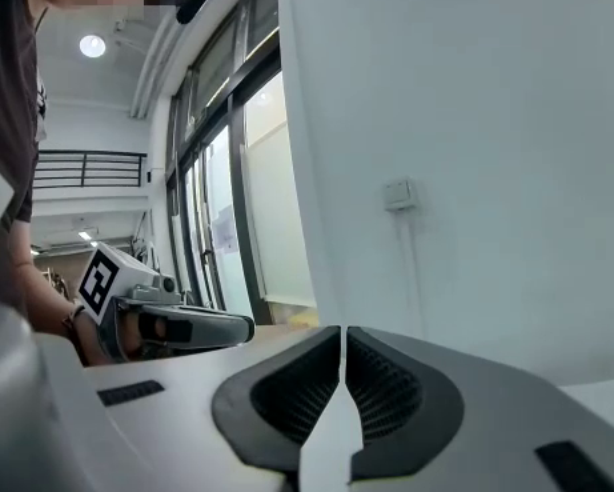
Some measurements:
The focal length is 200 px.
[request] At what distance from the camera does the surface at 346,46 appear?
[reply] It's about 53.4 cm away.
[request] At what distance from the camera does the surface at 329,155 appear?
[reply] It's about 64.8 cm away.
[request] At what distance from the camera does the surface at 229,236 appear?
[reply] It's about 187.6 cm away.
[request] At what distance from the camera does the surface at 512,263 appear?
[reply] It's about 33.1 cm away.
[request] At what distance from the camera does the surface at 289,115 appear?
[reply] It's about 73.0 cm away.
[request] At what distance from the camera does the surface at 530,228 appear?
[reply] It's about 29.0 cm away.
